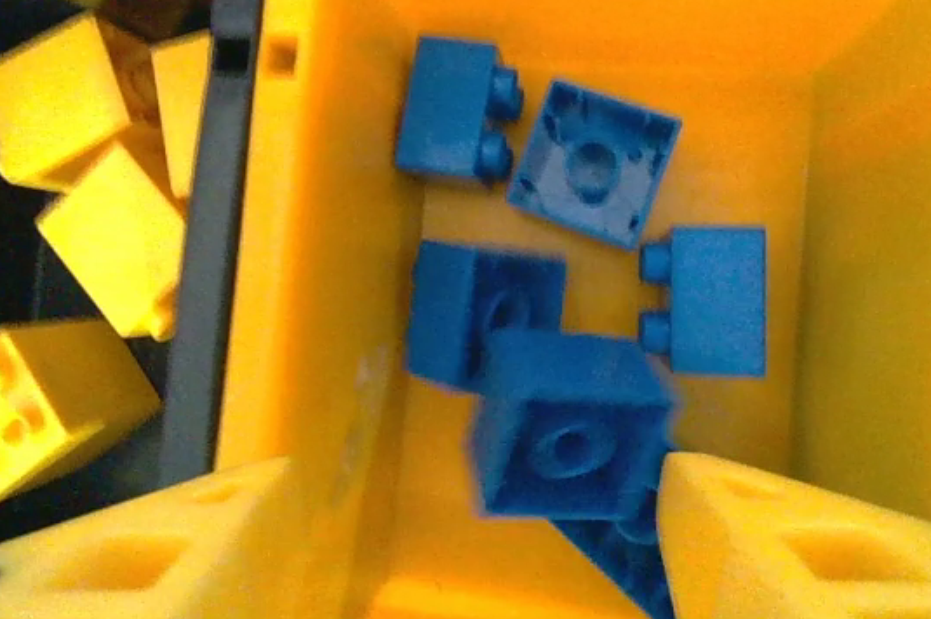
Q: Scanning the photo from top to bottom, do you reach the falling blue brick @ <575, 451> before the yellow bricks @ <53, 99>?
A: no
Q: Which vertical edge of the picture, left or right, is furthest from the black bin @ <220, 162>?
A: right
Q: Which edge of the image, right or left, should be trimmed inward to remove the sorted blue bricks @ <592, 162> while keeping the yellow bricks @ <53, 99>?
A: right
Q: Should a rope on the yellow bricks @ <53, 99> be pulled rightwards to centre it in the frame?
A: yes
